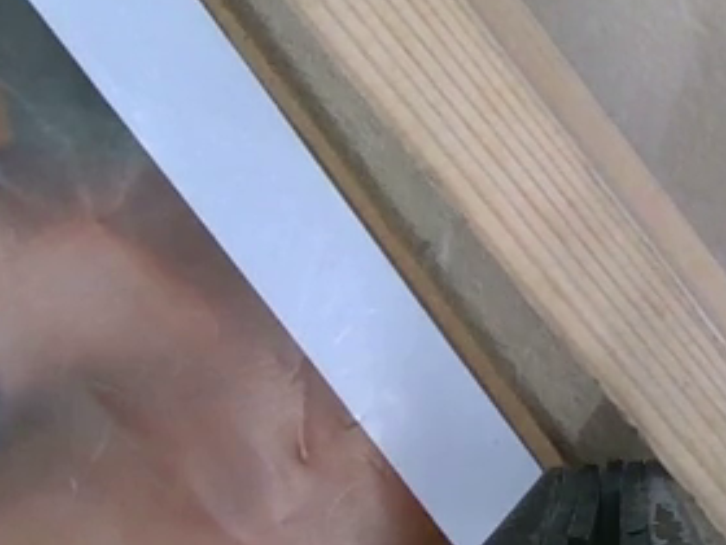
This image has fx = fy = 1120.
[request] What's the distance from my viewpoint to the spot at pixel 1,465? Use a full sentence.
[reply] The estimated depth of the spot at pixel 1,465 from the camera is 160 millimeters.
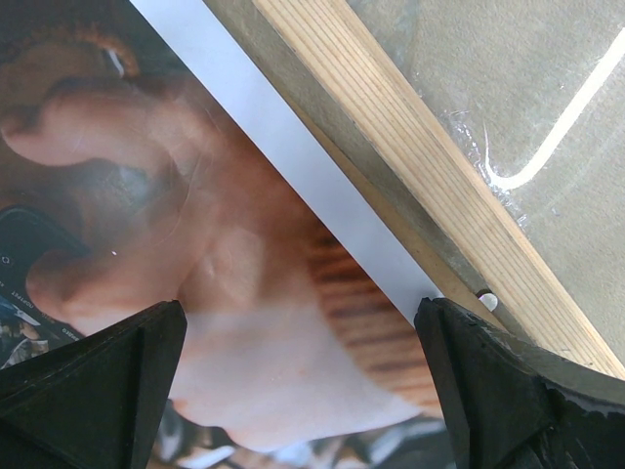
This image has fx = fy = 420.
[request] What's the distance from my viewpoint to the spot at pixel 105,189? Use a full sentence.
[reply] The estimated depth of the spot at pixel 105,189 from the camera is 145 millimeters.
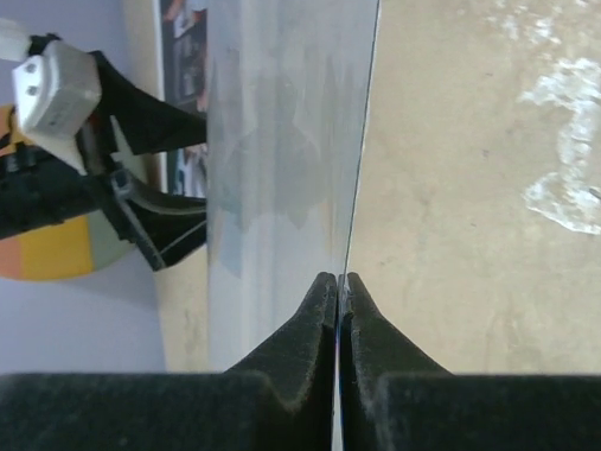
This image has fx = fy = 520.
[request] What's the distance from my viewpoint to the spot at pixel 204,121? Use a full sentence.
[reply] The estimated depth of the spot at pixel 204,121 from the camera is 430 millimeters.
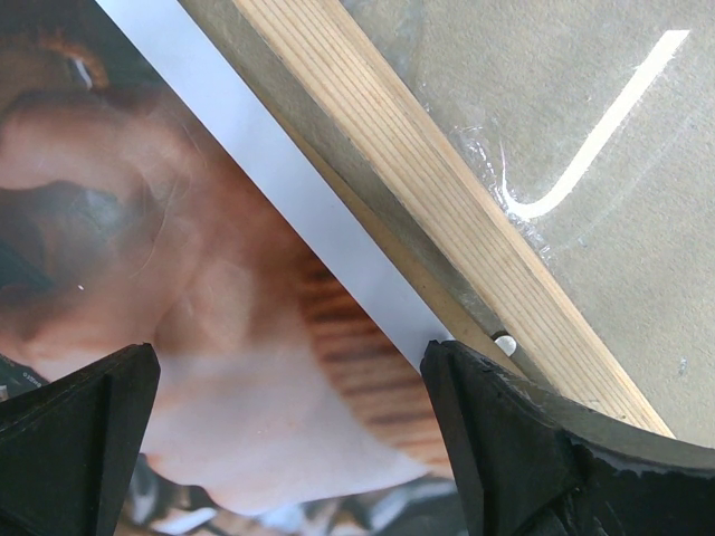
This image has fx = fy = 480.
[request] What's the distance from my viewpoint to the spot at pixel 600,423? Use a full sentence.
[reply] The estimated depth of the spot at pixel 600,423 from the camera is 87 millimeters.
